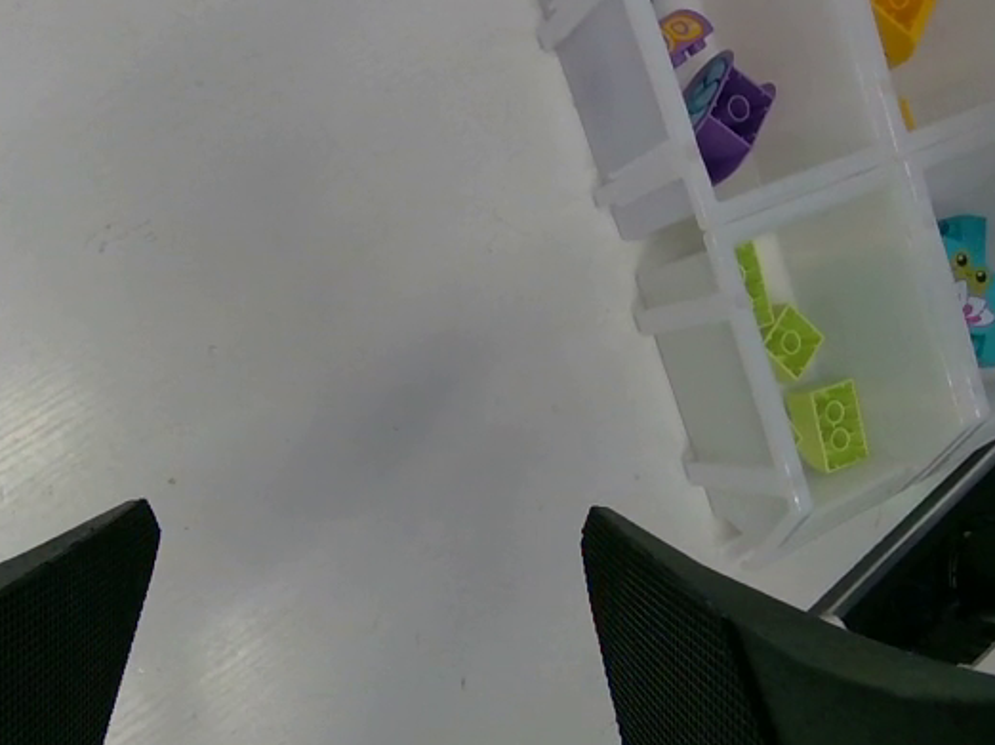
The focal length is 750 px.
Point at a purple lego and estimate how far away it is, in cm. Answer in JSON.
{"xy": [727, 103], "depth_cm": 37.8}
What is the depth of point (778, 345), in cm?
40.9
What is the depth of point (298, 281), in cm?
36.0
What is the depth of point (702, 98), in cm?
37.8
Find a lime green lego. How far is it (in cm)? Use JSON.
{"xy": [828, 422], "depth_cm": 41.8}
